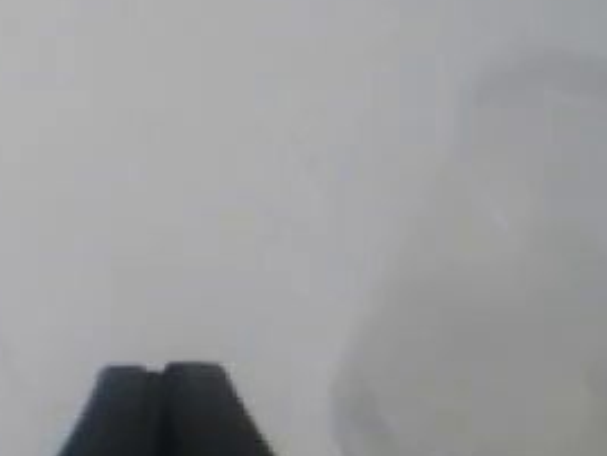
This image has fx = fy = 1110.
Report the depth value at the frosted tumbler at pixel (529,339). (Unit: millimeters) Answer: 333 millimeters.
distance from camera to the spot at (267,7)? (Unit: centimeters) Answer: 60.1 centimeters.
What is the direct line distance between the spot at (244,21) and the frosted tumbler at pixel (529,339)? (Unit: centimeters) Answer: 30.4 centimeters.
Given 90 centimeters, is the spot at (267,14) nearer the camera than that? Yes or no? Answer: Yes.
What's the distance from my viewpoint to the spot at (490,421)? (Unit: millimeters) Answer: 354 millimeters.
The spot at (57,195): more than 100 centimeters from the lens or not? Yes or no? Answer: No.
